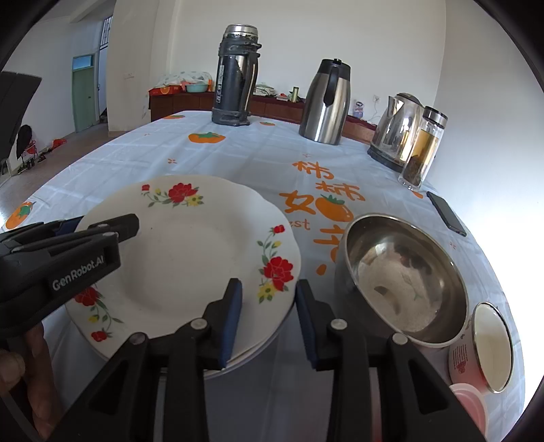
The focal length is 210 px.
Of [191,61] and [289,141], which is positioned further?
[191,61]

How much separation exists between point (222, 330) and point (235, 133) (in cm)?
50.3

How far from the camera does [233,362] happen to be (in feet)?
0.277

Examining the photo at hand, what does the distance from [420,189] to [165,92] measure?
106.65 inches

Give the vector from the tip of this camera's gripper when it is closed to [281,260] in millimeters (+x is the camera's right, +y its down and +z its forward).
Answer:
(9, -18, 9)

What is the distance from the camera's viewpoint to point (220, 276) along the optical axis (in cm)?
15.0

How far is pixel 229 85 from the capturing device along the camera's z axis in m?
0.472

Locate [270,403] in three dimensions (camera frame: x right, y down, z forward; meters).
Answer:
(0.003, 0.106, 0.098)

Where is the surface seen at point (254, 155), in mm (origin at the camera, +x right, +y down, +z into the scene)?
(-22, -148, 377)

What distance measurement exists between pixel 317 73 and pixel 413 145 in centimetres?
32.8

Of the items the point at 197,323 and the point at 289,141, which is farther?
the point at 289,141

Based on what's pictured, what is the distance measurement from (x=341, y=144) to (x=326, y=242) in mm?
488

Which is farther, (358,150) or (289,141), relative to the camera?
(358,150)

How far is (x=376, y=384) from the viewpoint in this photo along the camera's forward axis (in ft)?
0.348

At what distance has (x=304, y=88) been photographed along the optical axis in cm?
201.9

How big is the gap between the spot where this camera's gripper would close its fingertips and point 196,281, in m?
0.054

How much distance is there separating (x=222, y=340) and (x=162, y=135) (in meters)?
0.519

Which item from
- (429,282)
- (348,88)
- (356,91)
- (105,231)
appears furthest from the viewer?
(356,91)

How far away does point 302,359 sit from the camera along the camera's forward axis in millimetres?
123

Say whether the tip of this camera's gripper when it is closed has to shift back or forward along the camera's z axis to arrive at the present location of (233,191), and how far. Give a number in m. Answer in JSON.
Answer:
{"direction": "forward", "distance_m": 0.060}

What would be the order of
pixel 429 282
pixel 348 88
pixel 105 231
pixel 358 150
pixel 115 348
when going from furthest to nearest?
pixel 358 150 → pixel 348 88 → pixel 429 282 → pixel 105 231 → pixel 115 348

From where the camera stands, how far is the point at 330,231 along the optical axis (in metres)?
0.233

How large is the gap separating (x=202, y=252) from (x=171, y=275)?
0.106ft

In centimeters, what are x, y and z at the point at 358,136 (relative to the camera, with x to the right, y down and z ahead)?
(99.3, -104.3, 191.8)

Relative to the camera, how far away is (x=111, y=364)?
47 mm

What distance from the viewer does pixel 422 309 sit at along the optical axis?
0.128 metres

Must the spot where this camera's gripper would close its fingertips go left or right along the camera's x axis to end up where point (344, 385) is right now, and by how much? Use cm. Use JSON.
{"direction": "right", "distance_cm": 2.2}
